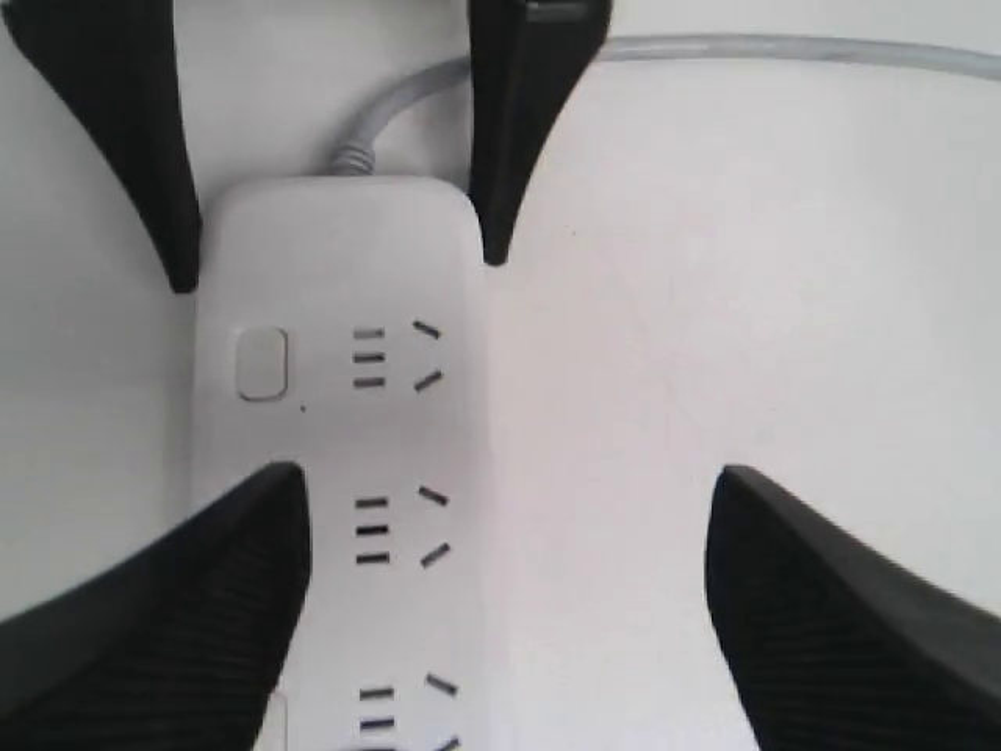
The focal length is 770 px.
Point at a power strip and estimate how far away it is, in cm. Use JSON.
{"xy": [341, 352], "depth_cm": 18.9}
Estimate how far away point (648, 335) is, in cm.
22.6
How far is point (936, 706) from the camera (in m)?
0.063
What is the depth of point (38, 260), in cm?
21.5
